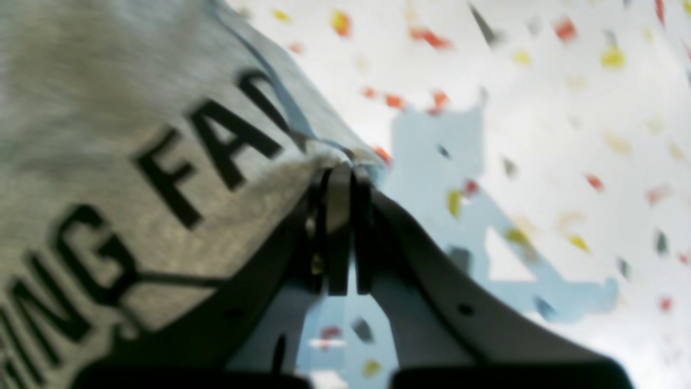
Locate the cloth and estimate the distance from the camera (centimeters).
column 107, row 135, 12.4 centimeters
